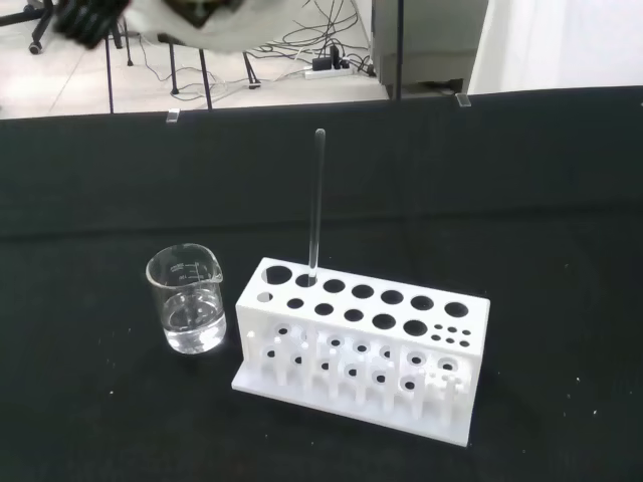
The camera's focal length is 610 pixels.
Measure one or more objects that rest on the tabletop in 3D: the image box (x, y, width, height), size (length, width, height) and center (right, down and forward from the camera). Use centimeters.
- glass beaker: [146, 244, 80, 110], [7.0, 6.6, 10.0], [-13.5, 6.2, 63.5] cm

